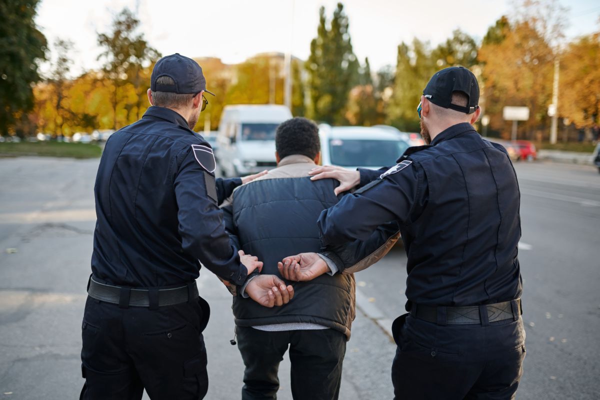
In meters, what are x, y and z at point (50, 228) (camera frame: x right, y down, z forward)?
(-4.69, 0.53, 9.89)

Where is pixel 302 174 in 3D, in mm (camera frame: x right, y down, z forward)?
(12, -139, 2904)

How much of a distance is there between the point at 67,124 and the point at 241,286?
197 feet

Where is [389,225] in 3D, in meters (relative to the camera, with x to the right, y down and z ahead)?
(0.46, 0.13, 2.67)

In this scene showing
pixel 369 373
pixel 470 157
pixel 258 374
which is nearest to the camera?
pixel 470 157

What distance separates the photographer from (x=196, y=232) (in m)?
2.24

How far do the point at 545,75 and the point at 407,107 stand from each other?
17.3 m

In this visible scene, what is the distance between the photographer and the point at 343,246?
8.73ft

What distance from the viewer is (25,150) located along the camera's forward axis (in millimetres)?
31359

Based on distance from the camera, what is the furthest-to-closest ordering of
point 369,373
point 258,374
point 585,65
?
point 585,65 → point 369,373 → point 258,374

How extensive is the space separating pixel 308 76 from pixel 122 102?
82.5 feet

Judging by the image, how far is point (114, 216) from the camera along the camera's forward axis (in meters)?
2.45

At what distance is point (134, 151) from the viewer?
7.91 ft

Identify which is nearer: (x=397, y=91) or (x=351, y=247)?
(x=351, y=247)

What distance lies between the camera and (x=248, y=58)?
68.8 meters

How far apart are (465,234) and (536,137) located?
6069 cm

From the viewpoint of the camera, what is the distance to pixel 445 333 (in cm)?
227

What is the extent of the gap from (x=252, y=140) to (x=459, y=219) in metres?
15.5

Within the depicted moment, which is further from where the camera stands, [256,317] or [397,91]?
[397,91]

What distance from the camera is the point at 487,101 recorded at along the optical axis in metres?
57.5

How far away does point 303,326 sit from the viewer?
8.67 feet

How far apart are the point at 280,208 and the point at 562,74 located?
1730 inches

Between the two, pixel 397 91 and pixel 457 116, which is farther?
pixel 397 91
